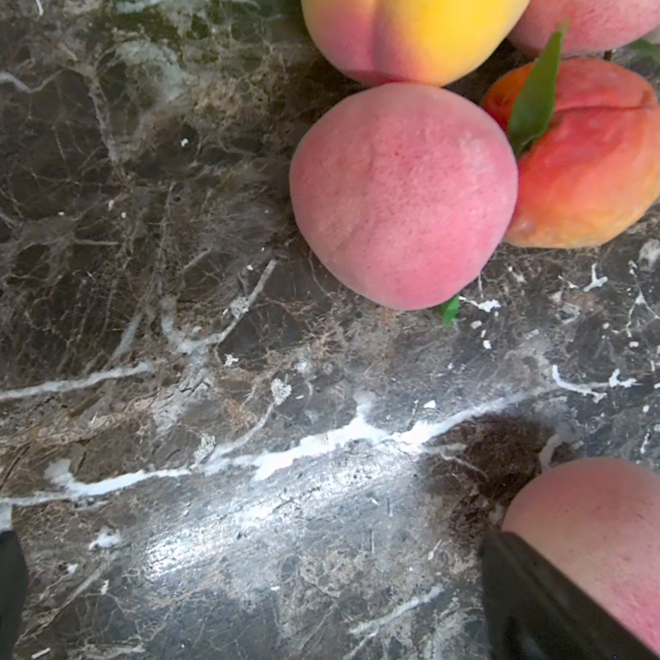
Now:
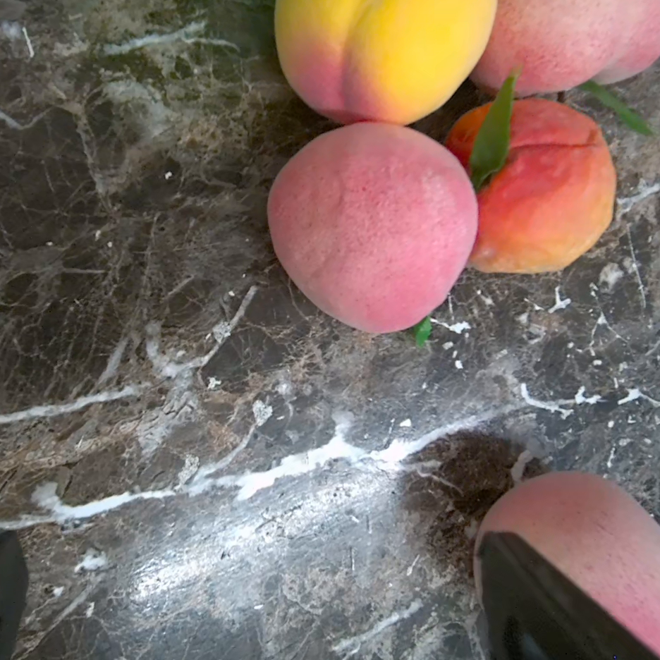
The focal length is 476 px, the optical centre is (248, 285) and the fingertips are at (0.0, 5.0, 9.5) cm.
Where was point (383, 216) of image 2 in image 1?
[417, 183]
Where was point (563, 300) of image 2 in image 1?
[600, 278]
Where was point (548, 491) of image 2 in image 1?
[581, 478]
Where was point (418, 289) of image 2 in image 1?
[452, 262]
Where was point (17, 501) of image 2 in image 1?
[30, 478]
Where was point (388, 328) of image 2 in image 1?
[417, 304]
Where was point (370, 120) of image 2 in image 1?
[402, 80]
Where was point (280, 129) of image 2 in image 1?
[303, 94]
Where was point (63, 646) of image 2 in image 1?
[77, 623]
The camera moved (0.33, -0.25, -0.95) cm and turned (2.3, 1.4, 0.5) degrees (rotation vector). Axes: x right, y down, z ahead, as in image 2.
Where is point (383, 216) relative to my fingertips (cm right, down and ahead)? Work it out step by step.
Match in image 1: (417, 183)
Lens distortion: small
Without the rotation = (417, 183) rotated by (-2.3, -1.4, -0.5) degrees = (402, 202)
Parallax in x = 402 - 383 = 19 px
Pixels from centre = 402 - 248 = 154 px
Depth = (focal length × move right - pixels from centre × move ahead) / parallax = (476 × 0.33 - 154 × (-0.95)) / 19 = (157.08 - (-146.3)) / 19 = 303.38 / 19 = 16.0 cm
Right of the camera = (x - centre x) × depth / focal length = (383 - 248) × 16.0 / 476 = 4.5 cm
Down from the camera = (y - centre y) × depth / focal length = (216 - 285) × 16.0 / 476 = -2.3 cm
From the fingertips = (right, down, depth) - fingertips = (4.5, -2.3, 16.0) - (0.0, 5.0, 9.5) = (4.5, -7.3, 6.5) cm
Between the fingers? no
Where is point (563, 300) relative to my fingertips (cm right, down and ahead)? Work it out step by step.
Match in image 1: (600, 278)
Lens distortion: small
Without the rotation = (600, 278) rotated by (-2.3, -1.4, -0.5) degrees = (582, 294)
Parallax in x = 582 - 563 = 19 px
Pixels from centre = 582 - 248 = 334 px
Depth = (focal length × move right - pixels from centre × move ahead) / parallax = (476 × 0.33 - 334 × (-0.95)) / 19 = (157.08 - (-317.3)) / 19 = 474.38 / 19 = 25.0 cm
Right of the camera = (x - centre x) × depth / focal length = (563 - 248) × 25.0 / 476 = 16.5 cm
Down from the camera = (y - centre y) × depth / focal length = (300 - 285) × 25.0 / 476 = 0.8 cm
From the fingertips = (right, down, depth) - fingertips = (16.5, 0.8, 25.0) - (0.0, 5.0, 9.5) = (16.5, -4.2, 15.5) cm
Between the fingers? no
